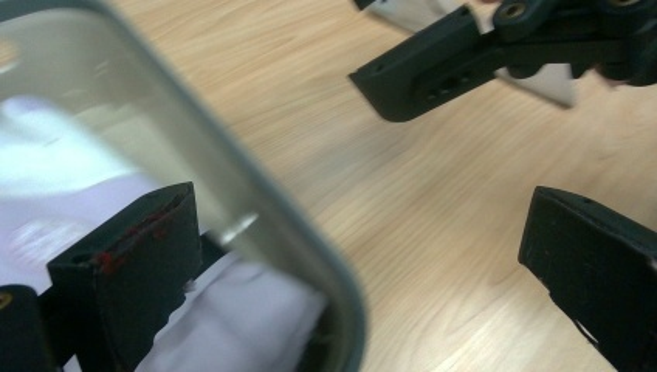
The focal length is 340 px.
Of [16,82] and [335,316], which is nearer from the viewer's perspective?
[335,316]

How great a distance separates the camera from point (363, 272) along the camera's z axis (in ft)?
0.750

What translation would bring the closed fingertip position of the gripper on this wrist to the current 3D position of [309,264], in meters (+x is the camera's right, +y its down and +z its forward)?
(-0.018, 0.027, 0.038)

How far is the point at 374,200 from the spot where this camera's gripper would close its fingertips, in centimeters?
14.6

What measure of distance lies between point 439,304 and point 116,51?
271mm

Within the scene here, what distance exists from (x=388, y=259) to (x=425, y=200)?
0.197 ft

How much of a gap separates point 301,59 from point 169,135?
0.146 metres

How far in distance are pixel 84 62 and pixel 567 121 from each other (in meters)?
0.420

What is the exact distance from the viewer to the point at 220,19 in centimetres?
33.8

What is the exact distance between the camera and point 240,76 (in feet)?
0.993

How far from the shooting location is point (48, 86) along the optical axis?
8.81 inches

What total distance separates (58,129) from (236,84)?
5.71 inches

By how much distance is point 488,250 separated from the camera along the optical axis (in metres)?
0.250

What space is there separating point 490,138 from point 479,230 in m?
0.098

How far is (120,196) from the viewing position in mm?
165

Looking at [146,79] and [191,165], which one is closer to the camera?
[146,79]

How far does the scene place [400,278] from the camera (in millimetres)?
230

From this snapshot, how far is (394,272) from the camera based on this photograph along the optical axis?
0.760ft

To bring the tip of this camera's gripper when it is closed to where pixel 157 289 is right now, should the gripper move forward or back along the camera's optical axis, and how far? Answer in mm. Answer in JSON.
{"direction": "back", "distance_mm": 46}

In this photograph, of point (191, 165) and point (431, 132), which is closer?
point (191, 165)

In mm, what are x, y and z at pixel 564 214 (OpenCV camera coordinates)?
(54, 6, 76)

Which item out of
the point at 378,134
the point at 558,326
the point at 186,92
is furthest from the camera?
the point at 378,134

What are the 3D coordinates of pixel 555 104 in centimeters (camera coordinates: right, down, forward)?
(23.4, -8.4, 34.4)

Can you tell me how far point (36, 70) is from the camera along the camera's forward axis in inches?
8.39

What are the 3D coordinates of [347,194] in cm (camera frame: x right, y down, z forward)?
(1.5, 0.6, 25.7)

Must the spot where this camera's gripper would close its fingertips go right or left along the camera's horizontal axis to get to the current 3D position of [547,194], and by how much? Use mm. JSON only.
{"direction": "right", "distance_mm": 44}

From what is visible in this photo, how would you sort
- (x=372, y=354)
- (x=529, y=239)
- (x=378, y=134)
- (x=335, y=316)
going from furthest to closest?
(x=378, y=134) > (x=372, y=354) > (x=335, y=316) > (x=529, y=239)
